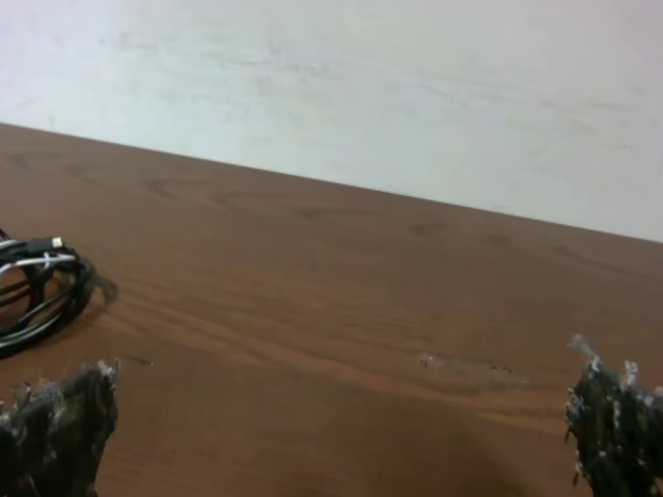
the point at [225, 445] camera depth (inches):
10.8
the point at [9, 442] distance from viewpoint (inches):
2.7
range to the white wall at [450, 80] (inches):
21.3
